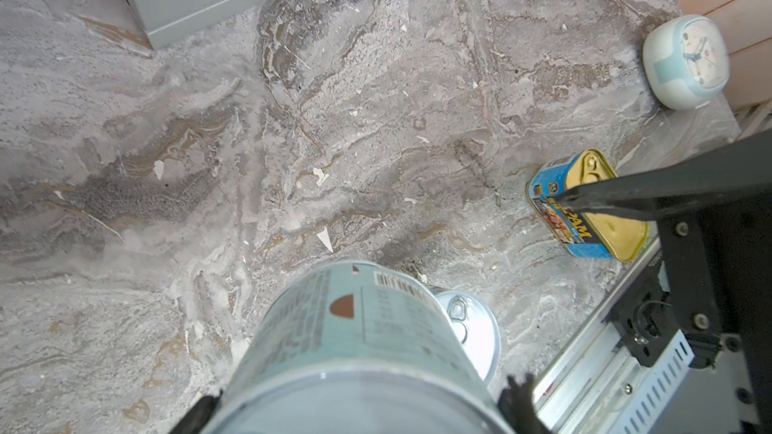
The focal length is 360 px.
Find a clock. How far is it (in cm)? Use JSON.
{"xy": [685, 58], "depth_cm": 39.6}
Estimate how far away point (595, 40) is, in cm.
40.6
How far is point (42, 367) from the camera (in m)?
0.227
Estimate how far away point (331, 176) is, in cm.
29.6
